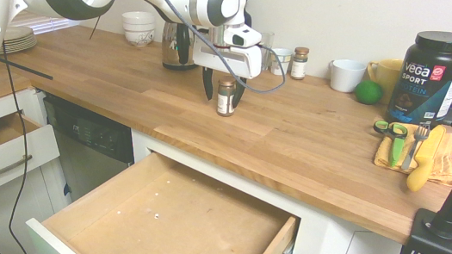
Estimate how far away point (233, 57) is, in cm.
83.6
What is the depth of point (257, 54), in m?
0.80
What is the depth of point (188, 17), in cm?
73.7
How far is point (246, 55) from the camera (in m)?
0.80
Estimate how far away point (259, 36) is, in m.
0.80
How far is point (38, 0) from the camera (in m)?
0.40
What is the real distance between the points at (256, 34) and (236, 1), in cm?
10.6
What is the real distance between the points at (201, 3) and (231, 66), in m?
0.20
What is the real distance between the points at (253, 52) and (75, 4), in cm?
50.8
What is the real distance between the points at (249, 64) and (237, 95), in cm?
9.9
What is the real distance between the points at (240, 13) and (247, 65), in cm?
12.2
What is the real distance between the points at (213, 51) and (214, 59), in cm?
2.2
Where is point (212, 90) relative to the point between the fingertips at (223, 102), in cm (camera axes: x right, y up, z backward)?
-3.0, 3.5, -1.1
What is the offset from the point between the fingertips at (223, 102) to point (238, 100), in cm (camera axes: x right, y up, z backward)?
3.6, 0.2, 4.2
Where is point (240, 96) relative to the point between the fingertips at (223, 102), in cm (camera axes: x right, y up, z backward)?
4.0, 1.0, 4.5
